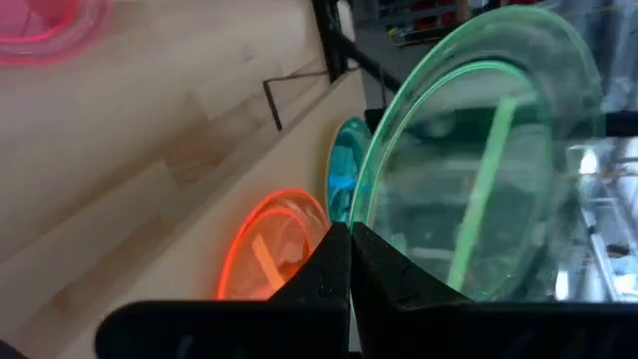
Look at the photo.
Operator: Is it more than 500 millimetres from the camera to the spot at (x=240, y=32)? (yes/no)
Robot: No
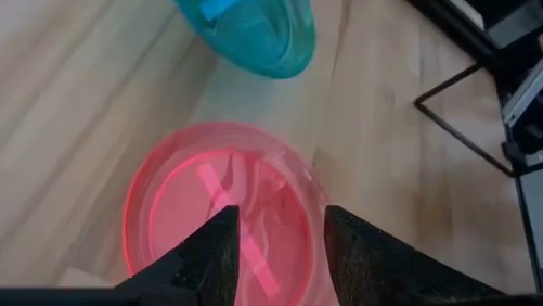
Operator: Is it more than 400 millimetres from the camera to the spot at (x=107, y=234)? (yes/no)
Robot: No
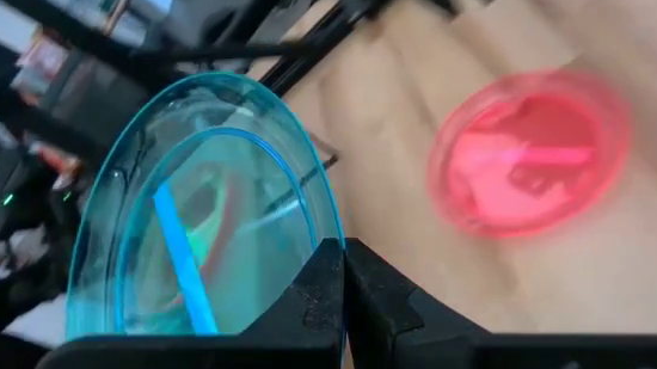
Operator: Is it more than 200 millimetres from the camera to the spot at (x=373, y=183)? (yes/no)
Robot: Yes
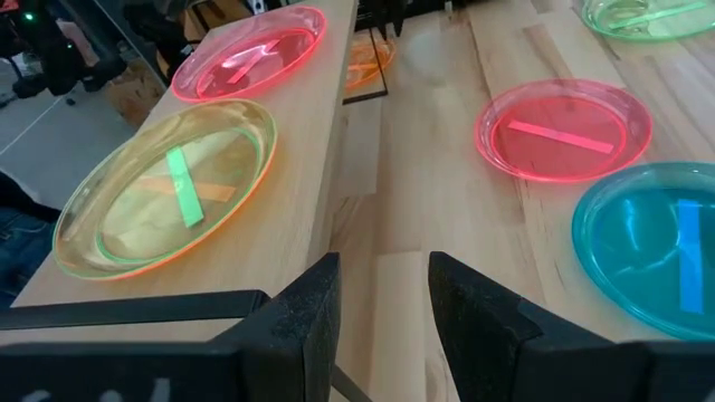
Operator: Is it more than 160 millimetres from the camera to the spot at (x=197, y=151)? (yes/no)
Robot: Yes
